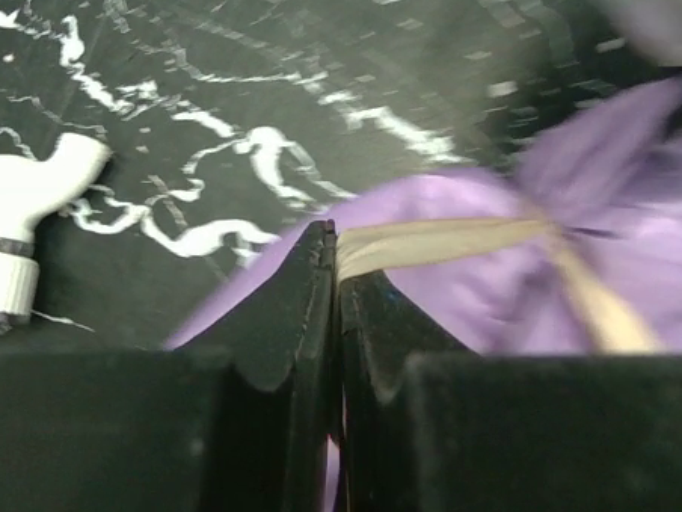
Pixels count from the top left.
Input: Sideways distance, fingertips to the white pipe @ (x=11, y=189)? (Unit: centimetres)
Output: left: 13 centimetres
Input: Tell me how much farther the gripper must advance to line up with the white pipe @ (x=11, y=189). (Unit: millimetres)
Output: 76 millimetres
